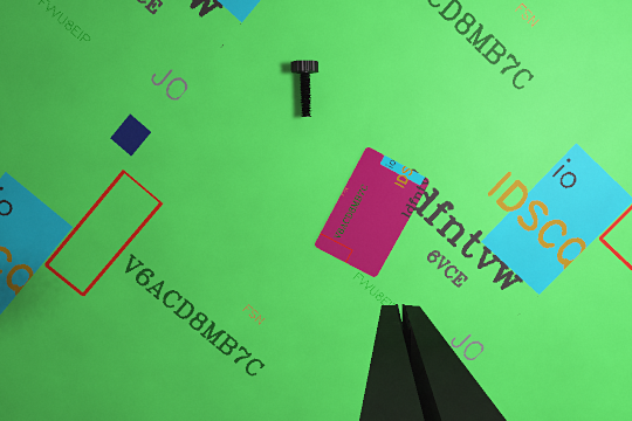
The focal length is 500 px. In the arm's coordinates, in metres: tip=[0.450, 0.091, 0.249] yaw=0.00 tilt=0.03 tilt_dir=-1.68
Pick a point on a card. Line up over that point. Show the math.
Card: pixel (371, 212)
Spot straight below the gripper: (377, 200)
Gap right in the image ≈ -0.005 m
Gap up in the image ≈ -0.009 m
Image right, in the arm's axes = (cos(yaw), sin(yaw)) = (cos(0.00), sin(0.00)) = (1.000, 0.000)
Image up, in the arm's axes = (-sin(yaw), cos(yaw)) = (0.000, 1.000)
Move = gap right × image right + gap up × image up = -0.005 × (1.000, 0.000) + (-0.009) × (0.000, 1.000) = (-0.005, -0.009) m
Target = tip + move = (0.450, 0.091) + (-0.005, -0.009) = (0.445, 0.082) m
Distance to move = √((-0.005)² + (-0.009)²) = 0.010 m
Already lined up (within 0.02 m)? 0.010 < 0.02, so yes
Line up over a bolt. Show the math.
Bolt: pixel (304, 81)
Spot straight below the gripper: (377, 200)
Gap right in the image ≈ -0.052 m
Gap up in the image ≈ 0.086 m
Image right, in the arm's axes = (cos(yaw), sin(yaw)) = (cos(0.00), sin(0.00)) = (1.000, 0.000)
Image up, in the arm's axes = (-sin(yaw), cos(yaw)) = (0.000, 1.000)
Move = gap right × image right + gap up × image up = -0.052 × (1.000, 0.000) + 0.086 × (0.000, 1.000) = (-0.052, 0.086) m
Target = tip + move = (0.450, 0.091) + (-0.052, 0.086) = (0.398, 0.177) m
Distance to move = √((-0.052)² + 0.086²) = 0.100 m
Already lined up (within 0.02 m)? 0.100 ≥ 0.02, so no
